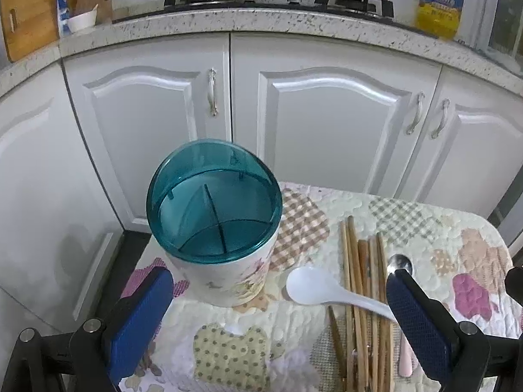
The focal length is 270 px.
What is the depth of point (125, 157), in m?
0.647
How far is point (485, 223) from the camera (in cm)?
39.2
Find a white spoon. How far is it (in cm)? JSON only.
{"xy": [310, 285], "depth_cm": 30.3}
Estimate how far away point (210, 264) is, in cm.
19.2
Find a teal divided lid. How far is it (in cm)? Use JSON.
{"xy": [214, 202], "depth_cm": 27.4}
